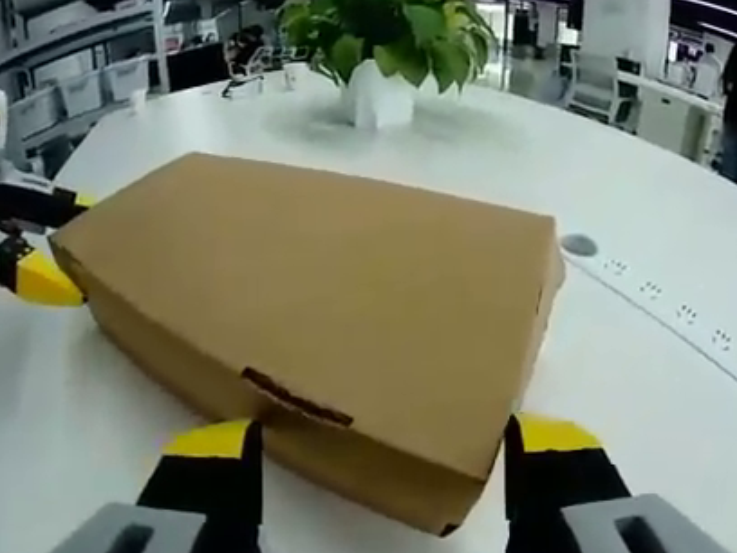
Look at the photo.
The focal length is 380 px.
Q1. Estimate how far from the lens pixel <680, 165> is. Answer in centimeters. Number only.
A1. 54.1

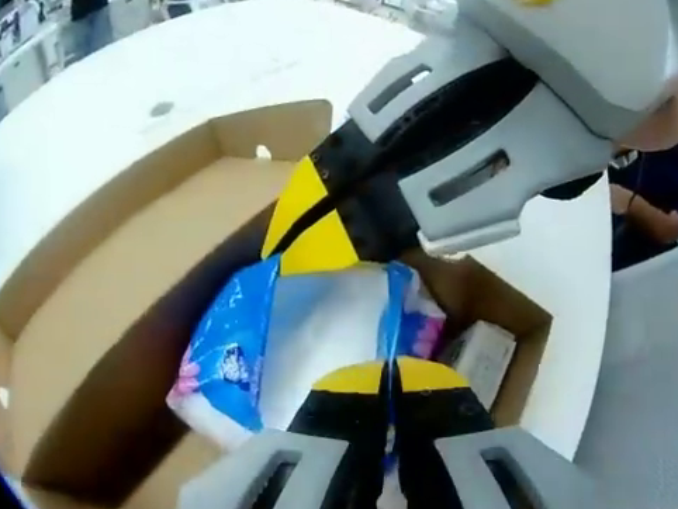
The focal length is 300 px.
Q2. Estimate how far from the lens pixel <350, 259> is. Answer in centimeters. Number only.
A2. 9.6

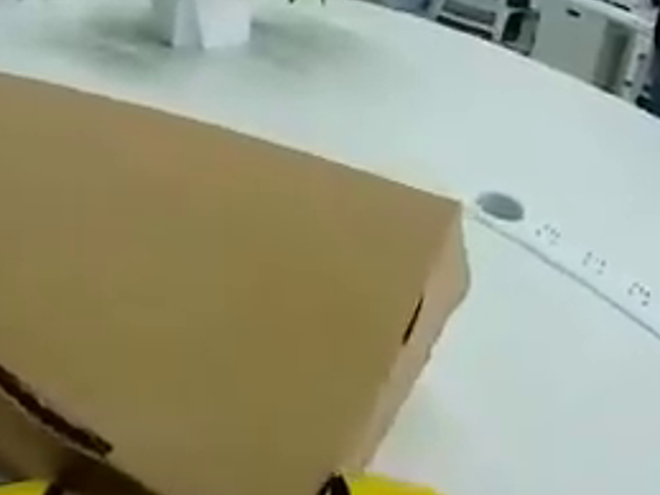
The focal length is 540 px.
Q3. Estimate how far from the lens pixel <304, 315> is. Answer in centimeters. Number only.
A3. 13.8

